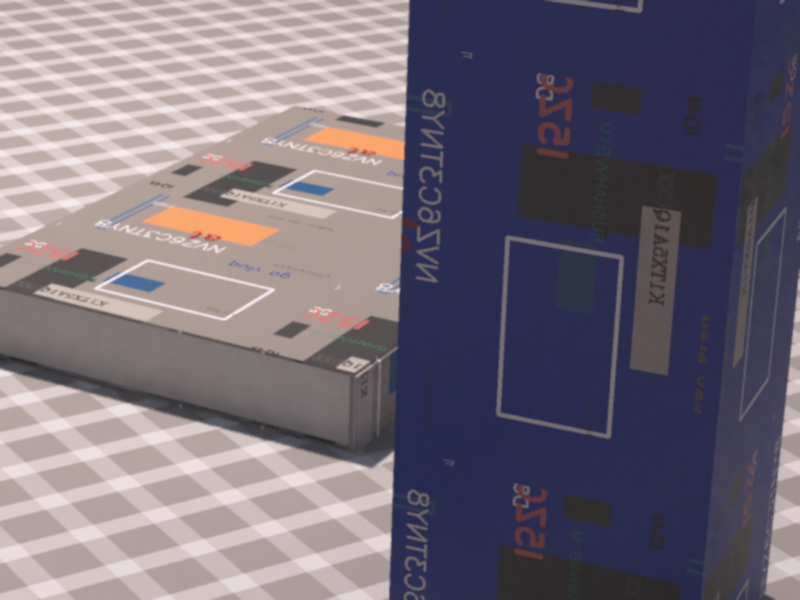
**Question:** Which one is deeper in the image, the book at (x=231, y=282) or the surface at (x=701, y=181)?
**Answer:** the book at (x=231, y=282)

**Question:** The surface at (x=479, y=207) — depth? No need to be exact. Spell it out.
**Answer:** four hundred fifty-five millimetres

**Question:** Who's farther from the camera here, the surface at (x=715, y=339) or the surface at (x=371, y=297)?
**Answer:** the surface at (x=371, y=297)

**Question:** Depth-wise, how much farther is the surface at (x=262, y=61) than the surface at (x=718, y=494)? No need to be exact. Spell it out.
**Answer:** four hundred seventy-nine millimetres

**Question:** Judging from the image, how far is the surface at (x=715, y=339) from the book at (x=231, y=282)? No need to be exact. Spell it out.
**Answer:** two hundred thirty-one millimetres

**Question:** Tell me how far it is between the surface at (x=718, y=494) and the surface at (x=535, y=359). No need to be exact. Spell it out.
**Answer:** forty-seven millimetres

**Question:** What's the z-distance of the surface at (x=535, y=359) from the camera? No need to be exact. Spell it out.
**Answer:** four hundred sixty-two millimetres

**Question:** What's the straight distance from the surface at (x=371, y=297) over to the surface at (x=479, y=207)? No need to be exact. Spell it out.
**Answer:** one hundred eighty-six millimetres

